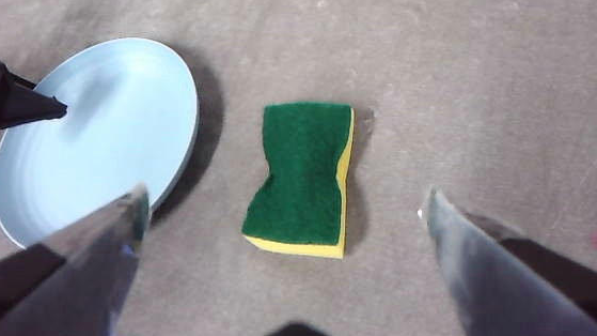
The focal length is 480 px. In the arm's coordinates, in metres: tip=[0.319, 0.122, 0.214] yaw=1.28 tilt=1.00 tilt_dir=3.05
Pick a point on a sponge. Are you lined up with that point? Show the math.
Sponge: at (302, 176)
Going straight down, the gripper lands at: (382, 328)
Error right in the picture ~ -0.039 m
Error up in the picture ~ 0.089 m
Picture right, in the arm's axes = (cos(yaw), sin(yaw)) = (cos(1.28), sin(1.28)) = (0.287, 0.958)
Picture up, in the arm's axes = (-sin(yaw), cos(yaw)) = (-0.958, 0.287)
Move = error right * picture right + error up * picture up = -0.039 * (0.287, 0.958) + 0.089 * (-0.958, 0.287) = (-0.096, -0.012) m
Target = tip + move = (0.319, 0.122) + (-0.096, -0.012) = (0.223, 0.110) m
Length of the move = sqrt((-0.096)**2 + (-0.012)**2) = 0.097 m
Lined up (within 0.02 m)? 0.097 >= 0.02, so no
